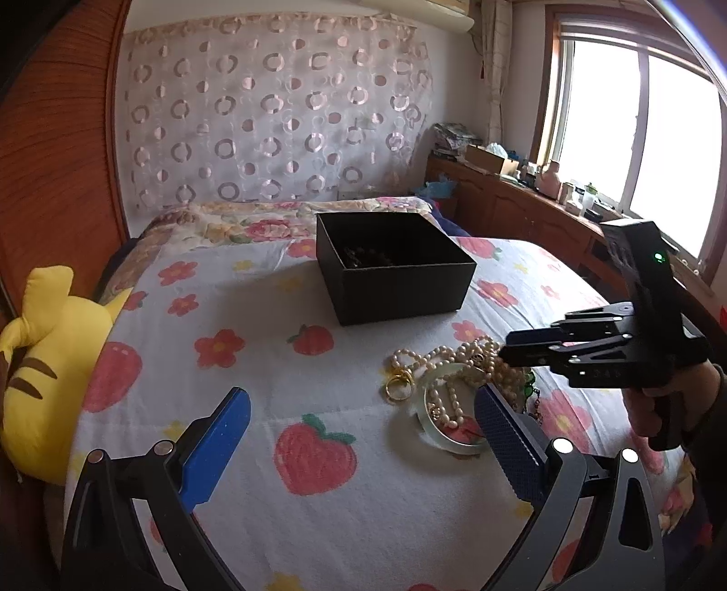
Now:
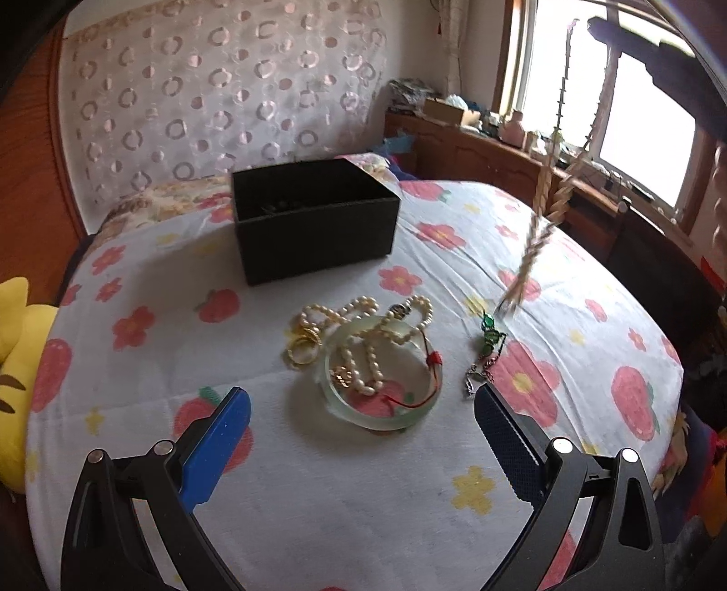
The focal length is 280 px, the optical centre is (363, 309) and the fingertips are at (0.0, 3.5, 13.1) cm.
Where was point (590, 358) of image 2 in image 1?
[615, 406]
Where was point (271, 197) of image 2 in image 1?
[352, 243]
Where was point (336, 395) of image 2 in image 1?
[433, 426]
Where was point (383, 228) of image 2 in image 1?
[459, 288]
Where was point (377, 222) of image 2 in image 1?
[455, 283]
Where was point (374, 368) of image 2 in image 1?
[456, 406]
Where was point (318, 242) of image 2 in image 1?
[407, 295]
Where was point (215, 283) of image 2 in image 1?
[306, 319]
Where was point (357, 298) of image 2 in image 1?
[439, 346]
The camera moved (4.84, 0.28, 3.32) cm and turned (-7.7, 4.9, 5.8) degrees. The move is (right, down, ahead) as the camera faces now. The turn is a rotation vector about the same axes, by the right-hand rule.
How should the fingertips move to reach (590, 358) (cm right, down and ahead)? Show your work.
Same point in image 1: (615, 406)
Lens distortion: too large to triangulate
Depth by eye: about 17.8 cm
Right of the camera: about 19.4 cm
Down from the camera: about 4.2 cm
Offset = (right, down, depth) - fingertips = (19.4, 4.2, 17.8) - (0.0, 3.5, 13.1) = (19.4, 0.7, 4.7) cm
Would closing now pinch that exact spot? no
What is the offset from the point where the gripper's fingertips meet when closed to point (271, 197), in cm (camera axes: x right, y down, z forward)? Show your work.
Same point in image 1: (352, 243)
Lens distortion: too large to triangulate
Depth by eye: about 27.3 cm
Right of the camera: about -9.9 cm
Down from the camera: about -12.1 cm
Offset = (right, down, depth) - fingertips = (-9.9, -12.1, 27.3) - (0.0, 3.5, 13.1) = (-9.9, -15.6, 14.2) cm
Would closing now pinch that exact spot? no
